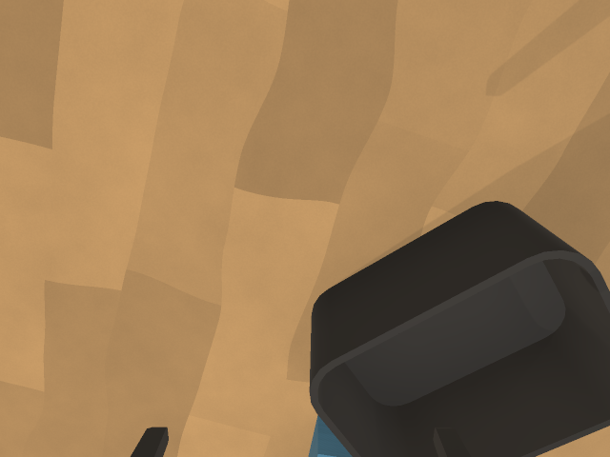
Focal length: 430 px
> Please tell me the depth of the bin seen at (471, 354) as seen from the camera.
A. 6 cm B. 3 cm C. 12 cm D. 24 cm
D
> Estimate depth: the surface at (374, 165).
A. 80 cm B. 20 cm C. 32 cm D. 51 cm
B
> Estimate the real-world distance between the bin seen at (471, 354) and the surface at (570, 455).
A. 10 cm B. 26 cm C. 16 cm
A
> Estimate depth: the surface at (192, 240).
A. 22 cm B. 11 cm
A
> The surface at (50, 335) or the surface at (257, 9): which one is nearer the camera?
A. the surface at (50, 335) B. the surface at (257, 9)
B
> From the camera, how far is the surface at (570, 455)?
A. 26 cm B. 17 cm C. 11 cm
A
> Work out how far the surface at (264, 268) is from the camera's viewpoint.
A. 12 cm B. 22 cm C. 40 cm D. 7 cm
B
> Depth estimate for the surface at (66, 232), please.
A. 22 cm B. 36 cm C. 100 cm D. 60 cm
A
